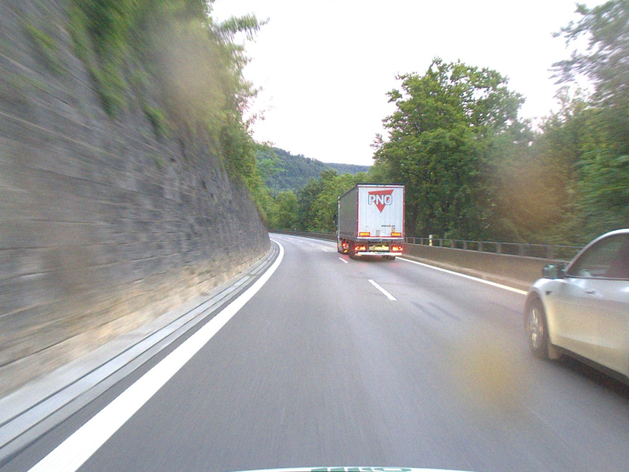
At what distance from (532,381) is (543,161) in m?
50.1

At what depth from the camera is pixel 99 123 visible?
33.0 feet

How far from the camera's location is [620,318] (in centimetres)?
592

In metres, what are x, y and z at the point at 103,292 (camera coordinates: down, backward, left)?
(0.71, -8.49, 2.80)

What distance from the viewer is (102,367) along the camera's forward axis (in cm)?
706

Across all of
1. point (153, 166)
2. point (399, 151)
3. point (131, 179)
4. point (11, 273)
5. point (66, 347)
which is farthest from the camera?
point (399, 151)

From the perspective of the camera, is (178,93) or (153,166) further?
(178,93)

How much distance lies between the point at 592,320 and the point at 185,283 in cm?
895

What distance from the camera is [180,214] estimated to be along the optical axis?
1456 centimetres

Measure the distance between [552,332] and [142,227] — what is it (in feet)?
22.8

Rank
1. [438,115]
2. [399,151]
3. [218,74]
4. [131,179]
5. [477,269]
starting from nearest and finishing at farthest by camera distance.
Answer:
1. [131,179]
2. [218,74]
3. [477,269]
4. [399,151]
5. [438,115]

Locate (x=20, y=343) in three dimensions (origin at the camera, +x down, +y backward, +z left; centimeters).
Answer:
(97, -605, 277)

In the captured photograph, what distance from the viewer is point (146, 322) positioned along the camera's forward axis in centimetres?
994

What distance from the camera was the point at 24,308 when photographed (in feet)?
20.5

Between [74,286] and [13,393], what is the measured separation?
2116 millimetres

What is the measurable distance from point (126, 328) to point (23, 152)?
9.72 feet

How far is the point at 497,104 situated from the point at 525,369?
186 feet

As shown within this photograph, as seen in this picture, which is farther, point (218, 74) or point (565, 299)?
point (218, 74)

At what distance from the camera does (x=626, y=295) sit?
19.3 ft

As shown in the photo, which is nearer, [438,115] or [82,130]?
[82,130]

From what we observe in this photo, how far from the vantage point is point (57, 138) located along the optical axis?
817 cm

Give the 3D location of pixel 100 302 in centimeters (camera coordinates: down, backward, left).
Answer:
(82, -828, 277)

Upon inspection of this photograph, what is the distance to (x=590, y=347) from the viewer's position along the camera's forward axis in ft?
21.7
